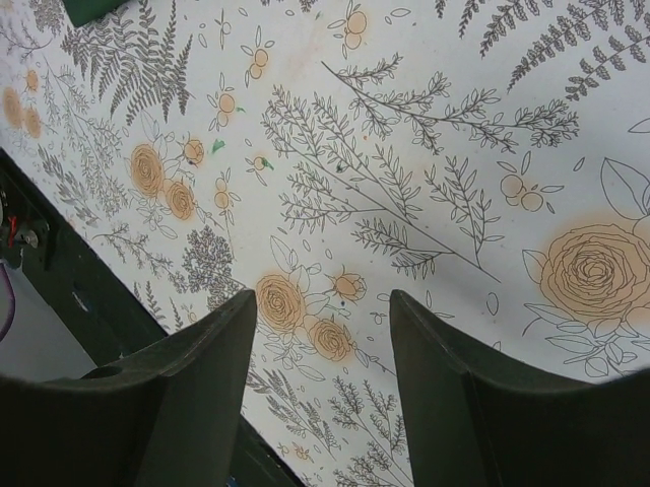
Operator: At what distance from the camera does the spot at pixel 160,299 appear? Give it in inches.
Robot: 12.9 in.
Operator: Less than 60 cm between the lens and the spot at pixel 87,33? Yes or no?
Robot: Yes.
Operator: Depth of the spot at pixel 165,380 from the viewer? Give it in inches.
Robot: 2.7 in.
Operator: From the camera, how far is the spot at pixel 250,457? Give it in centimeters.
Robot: 31.4 cm.
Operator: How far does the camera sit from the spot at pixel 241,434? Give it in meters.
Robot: 0.313 m.
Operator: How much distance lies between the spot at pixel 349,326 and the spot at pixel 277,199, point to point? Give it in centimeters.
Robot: 8.6 cm.
